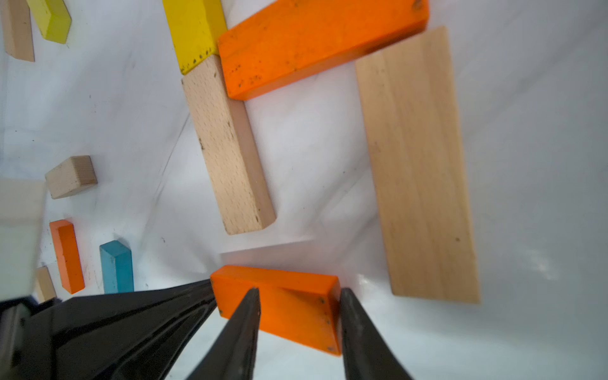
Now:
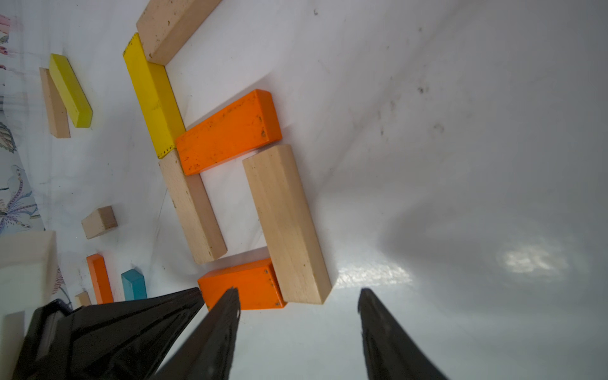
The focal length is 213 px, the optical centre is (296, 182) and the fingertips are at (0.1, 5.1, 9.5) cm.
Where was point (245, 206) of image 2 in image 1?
[322, 152]
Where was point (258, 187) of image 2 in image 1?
[384, 106]
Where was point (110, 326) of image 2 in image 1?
[108, 326]
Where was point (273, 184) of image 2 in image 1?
[422, 96]
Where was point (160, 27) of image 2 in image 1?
out of view
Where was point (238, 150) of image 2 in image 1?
[350, 43]
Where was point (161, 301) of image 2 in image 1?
[176, 294]
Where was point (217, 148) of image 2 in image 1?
[304, 44]
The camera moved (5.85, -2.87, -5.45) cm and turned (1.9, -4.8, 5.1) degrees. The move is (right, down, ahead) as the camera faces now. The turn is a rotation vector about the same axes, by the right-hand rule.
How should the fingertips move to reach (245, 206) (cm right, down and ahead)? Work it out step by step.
Same point in image 1: (322, 152)
Lens distortion: small
Corrected for the turn = (322, 152) rotated by (-1.9, 4.8, -5.1) degrees = (338, 156)
Shift in x = 338 - 245 = 93 px
Pixels from centre = 338 - 296 = 42 px
Depth = (focal length × move right - pixels from centre × move ahead) / shift = (213 × 5.85 - 42 × (-5.45)) / 93 = (1246.05 - (-228.9)) / 93 = 1474.95 / 93 = 15.9 cm
Right of the camera = (x - centre x) × depth / focal length = (245 - 296) × 15.9 / 213 = -3.8 cm
Down from the camera = (y - centre y) × depth / focal length = (206 - 182) × 15.9 / 213 = 1.8 cm
From the fingertips = (right, down, depth) - fingertips = (-3.8, 1.8, 15.9) - (0.1, 5.1, 9.5) = (-3.9, -3.3, 6.4) cm
Between the fingers? no
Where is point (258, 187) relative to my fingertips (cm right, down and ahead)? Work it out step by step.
Same point in image 1: (384, 106)
Lens distortion: small
Corrected for the turn = (384, 106) rotated by (-1.9, 4.8, -5.1) degrees = (397, 103)
Shift in x = 397 - 258 = 139 px
Pixels from centre = 397 - 296 = 101 px
Depth = (focal length × move right - pixels from centre × move ahead) / shift = (213 × 5.85 - 101 × (-5.45)) / 139 = (1246.05 - (-550.45)) / 139 = 1796.5 / 139 = 12.9 cm
Right of the camera = (x - centre x) × depth / focal length = (258 - 296) × 12.9 / 213 = -2.3 cm
Down from the camera = (y - centre y) × depth / focal length = (187 - 182) × 12.9 / 213 = 0.3 cm
From the fingertips = (right, down, depth) - fingertips = (-2.3, 0.3, 12.9) - (0.1, 5.1, 9.5) = (-2.4, -4.8, 3.4) cm
Between the fingers? no
